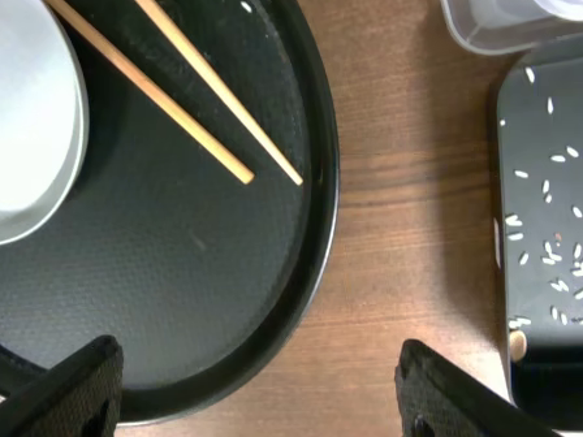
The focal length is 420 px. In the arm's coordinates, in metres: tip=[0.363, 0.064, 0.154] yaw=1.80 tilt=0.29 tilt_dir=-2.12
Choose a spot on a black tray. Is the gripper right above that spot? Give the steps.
Black tray: pixel (172, 263)
Going straight down, the gripper lands at: (313, 209)
Error right in the picture ≈ -0.090 m
Error up in the picture ≈ -0.044 m
Picture right, in the arm's axes = (cos(yaw), sin(yaw)) = (cos(1.80), sin(1.80)) = (-0.227, 0.974)
Picture up, in the arm's axes = (-sin(yaw), cos(yaw)) = (-0.974, -0.227)
Move = error right · picture right + error up · picture up = -0.090 · (-0.227, 0.974) + (-0.044) · (-0.974, -0.227) = (0.063, -0.078) m
Target = tip + move = (0.363, 0.064) + (0.063, -0.078) = (0.426, -0.014) m
Distance to move = √(0.063² + (-0.078)²) = 0.100 m
Lined up (within 0.02 m)? 0.100 ≥ 0.02, so no
